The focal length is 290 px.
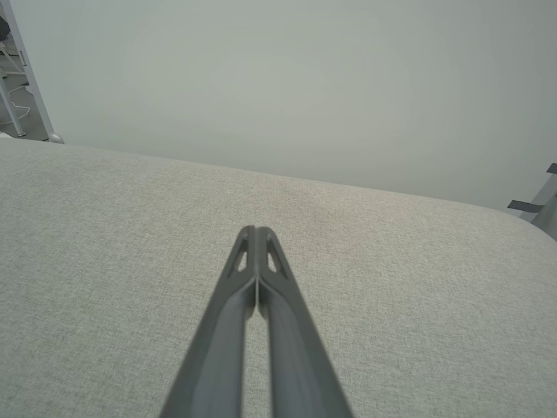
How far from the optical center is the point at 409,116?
51.0cm

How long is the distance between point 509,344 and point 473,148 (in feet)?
1.233

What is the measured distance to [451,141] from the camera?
0.522m

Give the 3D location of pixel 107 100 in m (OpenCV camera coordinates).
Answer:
(-0.383, -0.243, 0.595)

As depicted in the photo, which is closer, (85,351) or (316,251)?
(85,351)

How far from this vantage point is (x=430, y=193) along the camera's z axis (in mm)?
588

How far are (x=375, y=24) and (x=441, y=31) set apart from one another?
0.307 feet

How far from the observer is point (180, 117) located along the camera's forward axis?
58.9 cm

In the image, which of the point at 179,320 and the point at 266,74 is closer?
the point at 179,320

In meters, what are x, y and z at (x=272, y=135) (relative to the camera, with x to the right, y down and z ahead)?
(-0.012, -0.147, 0.575)

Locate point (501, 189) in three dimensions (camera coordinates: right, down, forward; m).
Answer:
(0.407, -0.036, 0.559)

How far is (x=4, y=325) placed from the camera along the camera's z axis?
0.190m

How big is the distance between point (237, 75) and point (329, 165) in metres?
0.249

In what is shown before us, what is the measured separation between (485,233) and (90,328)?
440mm

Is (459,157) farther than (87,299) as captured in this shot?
Yes

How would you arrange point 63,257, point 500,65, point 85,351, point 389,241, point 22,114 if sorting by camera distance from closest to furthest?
point 85,351 → point 63,257 → point 389,241 → point 500,65 → point 22,114

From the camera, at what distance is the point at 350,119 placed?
531 mm

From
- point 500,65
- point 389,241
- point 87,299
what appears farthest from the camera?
point 500,65

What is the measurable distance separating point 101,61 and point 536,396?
2.569ft

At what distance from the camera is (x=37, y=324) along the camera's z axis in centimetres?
19.4

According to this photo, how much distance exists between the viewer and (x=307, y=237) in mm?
310

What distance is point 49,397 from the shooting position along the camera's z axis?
16.3cm

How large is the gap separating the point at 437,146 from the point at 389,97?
0.125 m
